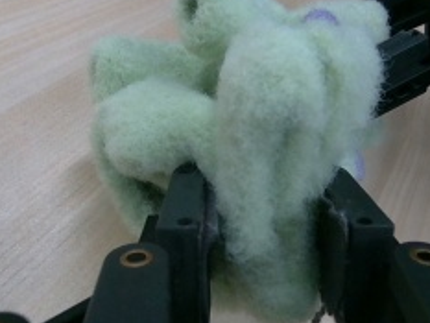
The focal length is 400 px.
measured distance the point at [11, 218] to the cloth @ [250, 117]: 9 cm
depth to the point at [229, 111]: 8 cm
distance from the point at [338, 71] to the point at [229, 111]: 2 cm
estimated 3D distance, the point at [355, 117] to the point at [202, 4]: 4 cm
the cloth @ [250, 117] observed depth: 8 cm
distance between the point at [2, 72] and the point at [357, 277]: 14 cm
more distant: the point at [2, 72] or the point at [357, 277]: the point at [2, 72]
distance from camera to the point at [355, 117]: 8 cm
